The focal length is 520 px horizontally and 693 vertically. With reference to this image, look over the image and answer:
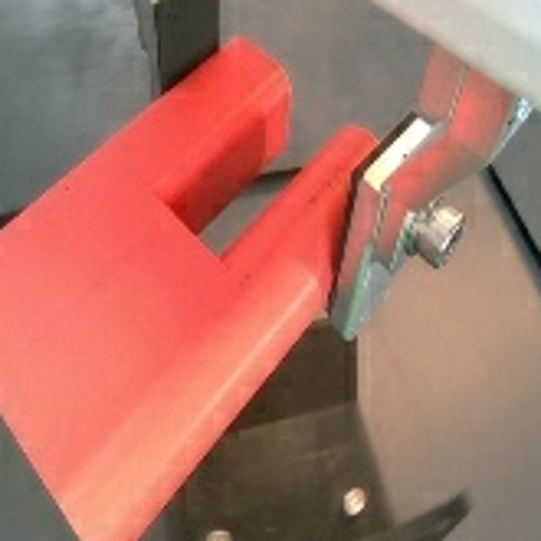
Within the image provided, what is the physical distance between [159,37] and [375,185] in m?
0.073

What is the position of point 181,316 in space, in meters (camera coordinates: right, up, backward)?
(-0.020, -0.008, -0.116)

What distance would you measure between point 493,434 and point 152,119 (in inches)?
10.55

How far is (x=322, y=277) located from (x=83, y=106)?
0.269m

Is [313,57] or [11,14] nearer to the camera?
[11,14]

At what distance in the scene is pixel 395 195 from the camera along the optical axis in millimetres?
113

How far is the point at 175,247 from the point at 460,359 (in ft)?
0.886

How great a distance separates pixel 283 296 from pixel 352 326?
0.024 meters

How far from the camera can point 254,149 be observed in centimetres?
15.8

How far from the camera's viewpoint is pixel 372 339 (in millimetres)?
342

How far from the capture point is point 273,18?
0.383 meters

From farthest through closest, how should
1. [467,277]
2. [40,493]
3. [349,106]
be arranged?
[349,106], [467,277], [40,493]

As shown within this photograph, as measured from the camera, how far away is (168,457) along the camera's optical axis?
10.5cm

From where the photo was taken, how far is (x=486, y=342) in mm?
355

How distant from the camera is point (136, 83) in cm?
35.5

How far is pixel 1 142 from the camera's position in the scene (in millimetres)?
330

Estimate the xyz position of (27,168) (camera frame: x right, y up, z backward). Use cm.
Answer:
(-16.3, 5.1, -33.7)

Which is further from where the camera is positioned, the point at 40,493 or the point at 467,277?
the point at 467,277

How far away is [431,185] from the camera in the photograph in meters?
0.112

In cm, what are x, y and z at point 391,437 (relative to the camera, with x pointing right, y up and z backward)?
(7.2, -7.6, -31.0)

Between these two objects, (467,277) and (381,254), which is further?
(467,277)

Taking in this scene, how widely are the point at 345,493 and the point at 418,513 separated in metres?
0.044

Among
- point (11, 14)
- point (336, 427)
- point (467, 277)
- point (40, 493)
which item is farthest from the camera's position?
point (467, 277)
